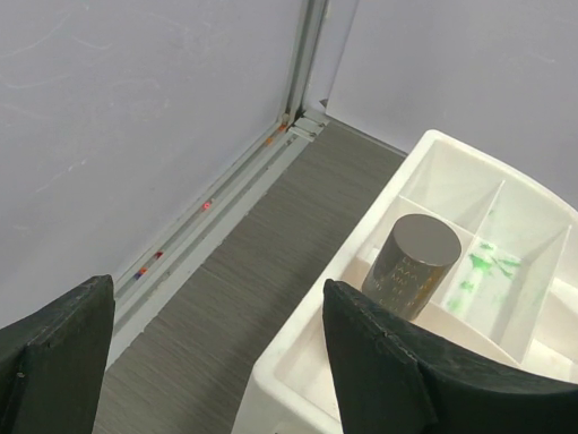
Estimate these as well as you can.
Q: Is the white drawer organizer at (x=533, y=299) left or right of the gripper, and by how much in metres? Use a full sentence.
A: With respect to the gripper tips, the lateral displacement of the white drawer organizer is 0.194 m to the right.
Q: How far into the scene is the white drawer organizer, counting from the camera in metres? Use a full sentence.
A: The distance between the lens and the white drawer organizer is 0.302 m.
